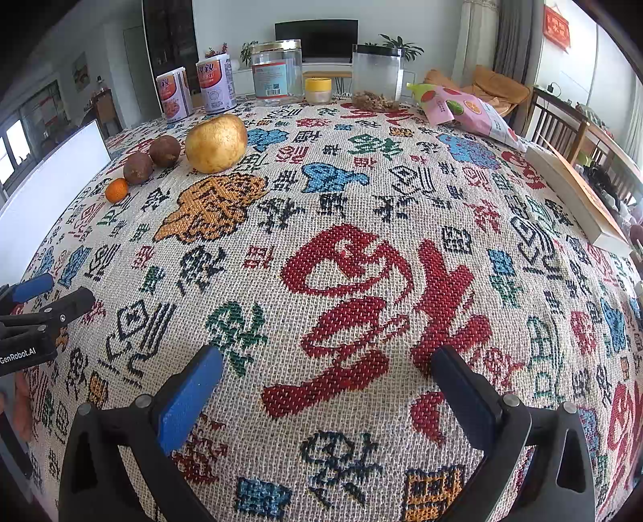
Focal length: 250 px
The straight-line distance between pixel 316,450 and the pink snack bag seen at 466,111 is 42.2 centimetres.
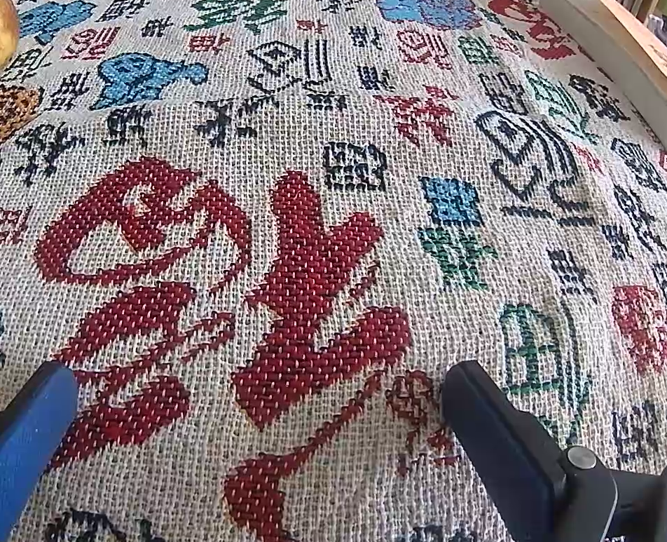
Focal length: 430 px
The straight-line distance between pixel 8,306 and pixel 349,155 is 13.0 centimetres.
